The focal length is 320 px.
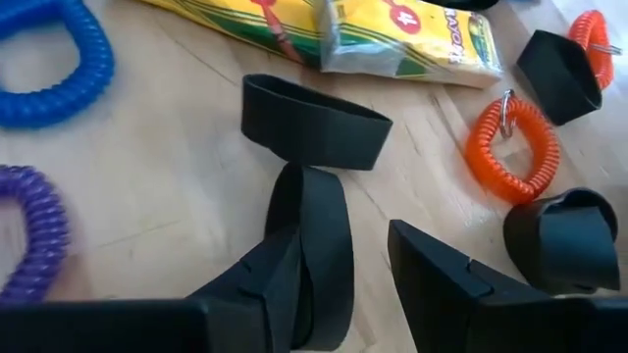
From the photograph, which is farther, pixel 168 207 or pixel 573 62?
pixel 573 62

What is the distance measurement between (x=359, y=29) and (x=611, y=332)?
11.7cm

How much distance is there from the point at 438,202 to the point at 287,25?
98mm

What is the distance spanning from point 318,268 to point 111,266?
0.208 ft

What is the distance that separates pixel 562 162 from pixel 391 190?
107mm

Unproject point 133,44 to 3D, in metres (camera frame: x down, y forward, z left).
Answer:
(-0.052, 0.126, 0.075)

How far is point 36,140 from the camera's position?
0.103 m

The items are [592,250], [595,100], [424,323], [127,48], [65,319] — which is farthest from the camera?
[595,100]

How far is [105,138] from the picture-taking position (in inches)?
4.32

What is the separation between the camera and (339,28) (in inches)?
4.75

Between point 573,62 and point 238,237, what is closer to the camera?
point 238,237

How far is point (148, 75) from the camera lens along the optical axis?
0.403 feet

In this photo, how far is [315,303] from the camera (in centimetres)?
8.9

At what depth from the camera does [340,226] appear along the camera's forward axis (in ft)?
0.331

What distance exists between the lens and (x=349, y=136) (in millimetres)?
107

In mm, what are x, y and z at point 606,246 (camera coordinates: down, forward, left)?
(22, 100, -90)

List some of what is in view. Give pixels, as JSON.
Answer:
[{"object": "black loop band", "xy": [314, 240]}]

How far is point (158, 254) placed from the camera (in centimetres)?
10.1
